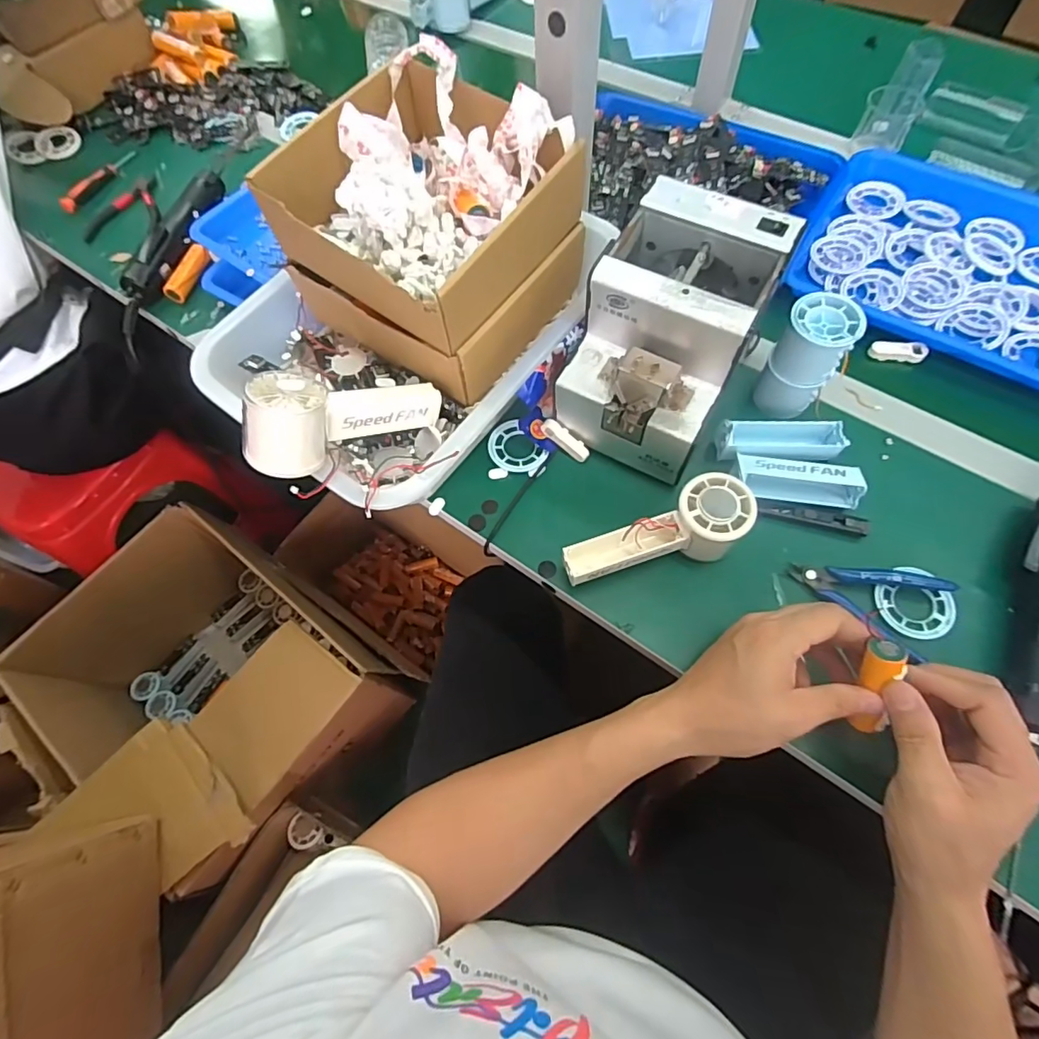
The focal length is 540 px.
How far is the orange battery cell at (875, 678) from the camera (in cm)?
35.7
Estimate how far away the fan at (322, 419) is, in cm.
43.4
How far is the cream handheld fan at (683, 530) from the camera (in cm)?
44.1
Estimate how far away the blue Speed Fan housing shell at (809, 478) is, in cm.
46.7
